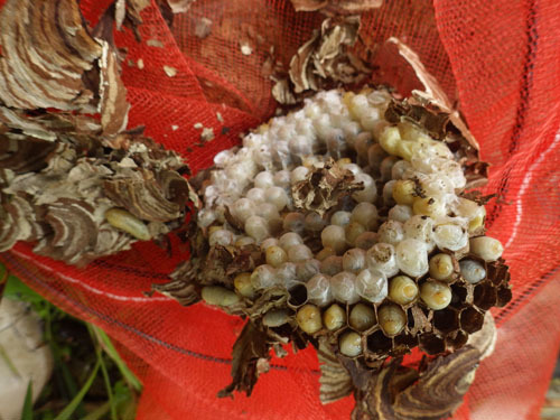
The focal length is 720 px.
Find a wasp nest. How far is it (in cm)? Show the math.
Location: (347, 231)
Edges: (196, 217), (502, 248)
Size in pixels = sqrt((502 - 196)**2 + (248 - 217)**2) = 308 px
Real size ~ 7.6 cm
Distance from the camera = focal length * real size / size in pixels = 720 * 7.6 / 308 = 17.8 cm
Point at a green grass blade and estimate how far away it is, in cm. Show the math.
Location: (117, 358)
Edges: (92, 324), (139, 391)
Size in pixels = sqrt((139 - 92)**2 + (391 - 324)**2) = 82 px
Real size ~ 2.8 cm
Distance from the camera = focal length * real size / size in pixels = 720 * 2.8 / 82 = 24.6 cm
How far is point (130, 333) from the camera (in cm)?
22.9
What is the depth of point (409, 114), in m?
0.185
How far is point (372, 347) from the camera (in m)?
0.170
